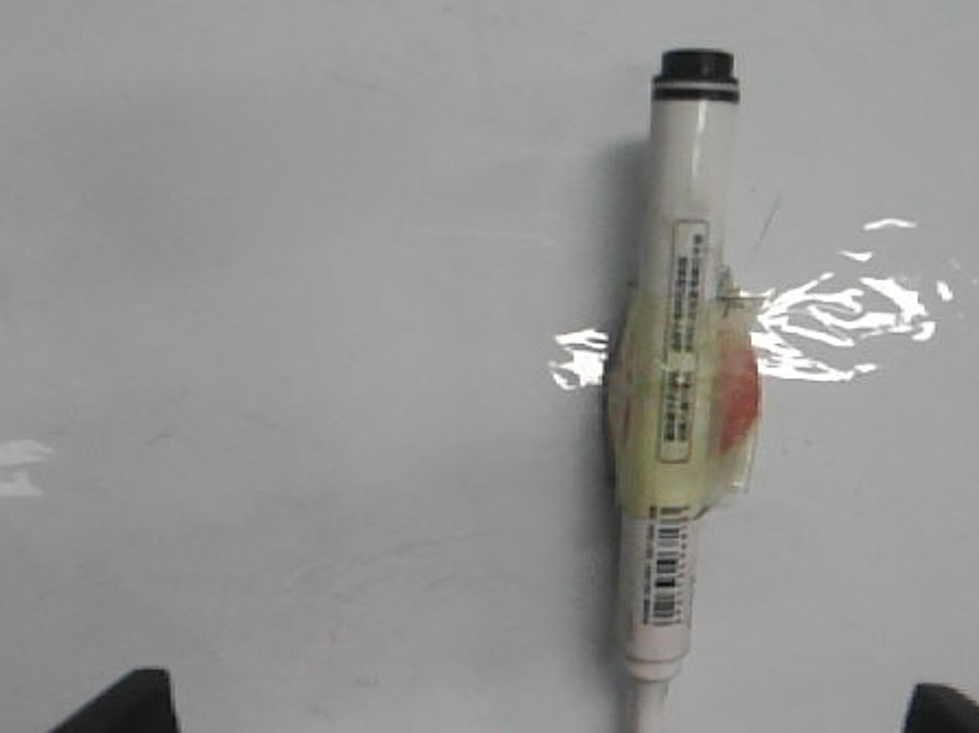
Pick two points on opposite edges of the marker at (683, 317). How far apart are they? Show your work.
True size ≈ 11.1 cm
Endpoints: (683, 51), (683, 657)
Size in pixels = 657 − 51 = 606 px
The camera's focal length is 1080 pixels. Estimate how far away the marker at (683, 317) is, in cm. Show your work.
Depth = focal length × true size / size in pixels = 1080 × 11.1 / 606 = 19.8 cm
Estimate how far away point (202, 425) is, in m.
0.215
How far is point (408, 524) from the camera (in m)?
0.221
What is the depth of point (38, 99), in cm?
20.5
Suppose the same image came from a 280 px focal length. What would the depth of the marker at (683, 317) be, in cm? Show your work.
Depth = focal length × true size / size in pixels = 280 × 11.1 / 606 = 5.1 cm
